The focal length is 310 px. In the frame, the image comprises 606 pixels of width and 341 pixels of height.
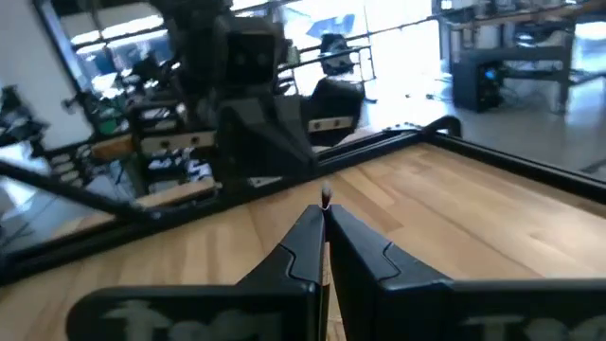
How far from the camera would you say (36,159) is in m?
1.368

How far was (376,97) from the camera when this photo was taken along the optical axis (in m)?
4.197

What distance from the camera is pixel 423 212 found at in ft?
1.249

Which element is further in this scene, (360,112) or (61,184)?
(61,184)

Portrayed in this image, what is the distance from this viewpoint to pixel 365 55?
4275 mm

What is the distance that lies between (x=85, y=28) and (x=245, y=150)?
3790 millimetres

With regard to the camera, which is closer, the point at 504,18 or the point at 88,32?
the point at 504,18

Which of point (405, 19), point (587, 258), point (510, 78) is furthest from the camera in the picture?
point (405, 19)

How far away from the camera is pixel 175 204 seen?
1.701 ft

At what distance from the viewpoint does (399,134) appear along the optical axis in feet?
1.953

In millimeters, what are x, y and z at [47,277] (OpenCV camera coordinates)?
(-363, 157, 436)

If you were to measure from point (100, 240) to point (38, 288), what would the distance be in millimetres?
91

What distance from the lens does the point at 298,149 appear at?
186 mm

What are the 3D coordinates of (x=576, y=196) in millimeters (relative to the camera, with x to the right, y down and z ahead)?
(309, 33, 342)

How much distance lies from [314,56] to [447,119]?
12.220ft

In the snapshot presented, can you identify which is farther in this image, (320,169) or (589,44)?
(589,44)

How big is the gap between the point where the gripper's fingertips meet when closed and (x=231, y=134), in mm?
125

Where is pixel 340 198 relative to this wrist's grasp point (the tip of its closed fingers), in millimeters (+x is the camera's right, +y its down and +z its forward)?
(47, 28, 350)

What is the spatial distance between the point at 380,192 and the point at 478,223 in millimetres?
138

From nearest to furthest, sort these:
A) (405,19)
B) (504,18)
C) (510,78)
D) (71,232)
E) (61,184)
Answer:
(61,184), (71,232), (504,18), (510,78), (405,19)

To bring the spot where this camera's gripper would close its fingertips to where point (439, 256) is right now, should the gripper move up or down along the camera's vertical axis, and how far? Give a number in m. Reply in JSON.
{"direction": "down", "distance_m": 0.071}

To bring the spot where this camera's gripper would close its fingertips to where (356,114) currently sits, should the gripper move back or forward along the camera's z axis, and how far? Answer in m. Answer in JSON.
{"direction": "forward", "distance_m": 0.164}

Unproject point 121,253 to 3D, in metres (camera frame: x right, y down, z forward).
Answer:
(-0.266, 0.128, 0.453)

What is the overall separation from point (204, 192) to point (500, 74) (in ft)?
11.075

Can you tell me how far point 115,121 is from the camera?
1581 millimetres

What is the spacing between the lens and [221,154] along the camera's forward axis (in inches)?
8.72

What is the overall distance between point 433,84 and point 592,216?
4112mm
